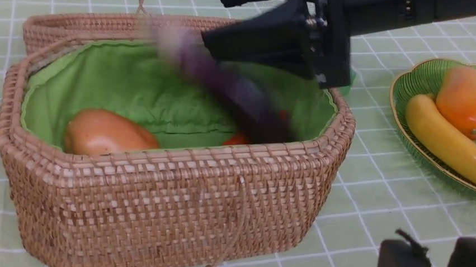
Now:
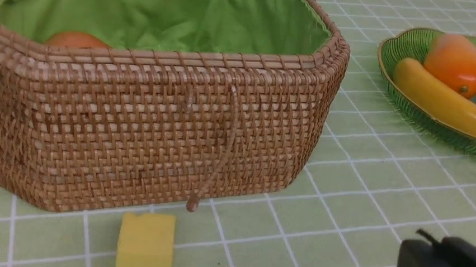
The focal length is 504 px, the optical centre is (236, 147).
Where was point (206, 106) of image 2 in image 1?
[217, 194]
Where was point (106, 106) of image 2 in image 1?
[125, 201]
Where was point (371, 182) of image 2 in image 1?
[378, 236]
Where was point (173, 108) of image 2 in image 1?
[186, 197]
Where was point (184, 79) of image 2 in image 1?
[196, 174]
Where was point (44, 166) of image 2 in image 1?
[72, 250]
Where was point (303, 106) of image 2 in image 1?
[309, 186]
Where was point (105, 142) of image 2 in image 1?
[125, 228]
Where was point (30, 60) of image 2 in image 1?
[56, 167]
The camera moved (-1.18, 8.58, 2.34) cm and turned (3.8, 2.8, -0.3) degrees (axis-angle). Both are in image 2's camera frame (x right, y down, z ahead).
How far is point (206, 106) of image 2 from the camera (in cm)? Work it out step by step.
Match in image 1: (217, 194)
Lens distortion: small
Corrected for the turn = (217, 194) rotated by (-3.8, -2.8, 0.3) degrees = (192, 228)
Parallax in y = 228 - 106 = 122 px
Pixels from centre = 228 - 147 = 81 px
Depth = (focal length × move down - pixels from centre × move ahead) / parallax = (504 × 8.58 - 81 × 2.34) / 122 = (4324.32 - 189.54) / 122 = 4134.78 / 122 = 33.9 cm
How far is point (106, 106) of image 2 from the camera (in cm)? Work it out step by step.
Match in image 1: (125, 201)
Lens distortion: small
Corrected for the turn = (125, 201) rotated by (-3.8, -2.8, 0.3) degrees = (97, 235)
Parallax in y = 235 - 106 = 129 px
Pixels from centre = 235 - 147 = 88 px
Depth = (focal length × move down - pixels from centre × move ahead) / parallax = (504 × 8.58 - 88 × 2.34) / 129 = (4324.32 - 205.92) / 129 = 4118.4 / 129 = 31.9 cm
